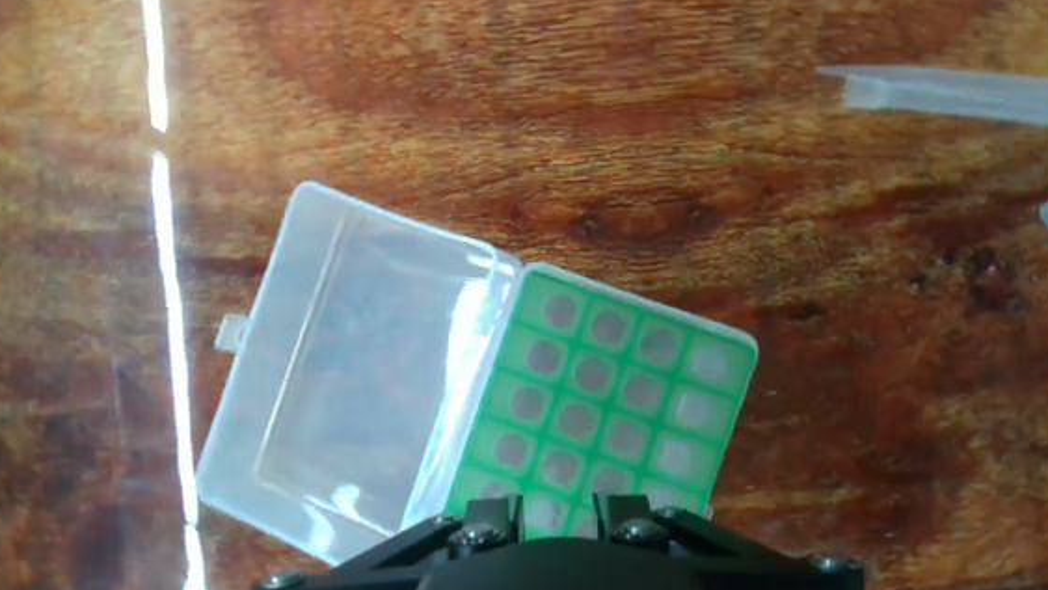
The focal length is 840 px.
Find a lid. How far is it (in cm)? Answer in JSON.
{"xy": [330, 460], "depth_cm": 41.9}
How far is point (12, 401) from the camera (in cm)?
42.5
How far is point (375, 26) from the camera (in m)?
0.417
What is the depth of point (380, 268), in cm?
41.7
